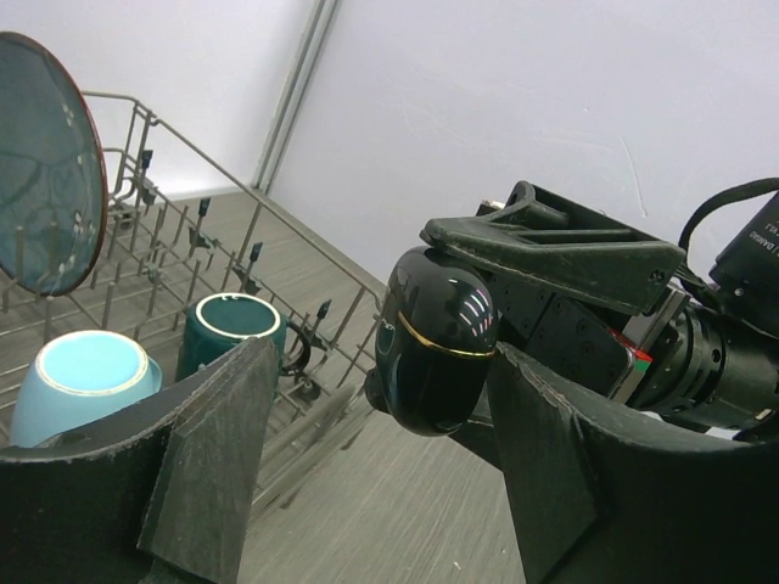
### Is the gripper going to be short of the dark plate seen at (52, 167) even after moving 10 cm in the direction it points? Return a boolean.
True

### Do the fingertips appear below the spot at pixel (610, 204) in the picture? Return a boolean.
True.

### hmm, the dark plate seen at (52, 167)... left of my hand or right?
Confirmed: left.

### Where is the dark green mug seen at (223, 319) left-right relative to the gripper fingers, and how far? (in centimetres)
I'd say 12.9 cm to the left.

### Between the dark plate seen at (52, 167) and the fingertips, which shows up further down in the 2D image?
In the 2D image, the fingertips appear further down.

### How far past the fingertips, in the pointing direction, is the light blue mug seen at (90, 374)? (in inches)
The light blue mug seen at (90, 374) is 2.2 in ahead.

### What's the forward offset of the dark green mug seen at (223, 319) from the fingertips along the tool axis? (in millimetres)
About 148 mm along the axis.

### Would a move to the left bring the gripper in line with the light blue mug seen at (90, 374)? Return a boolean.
True

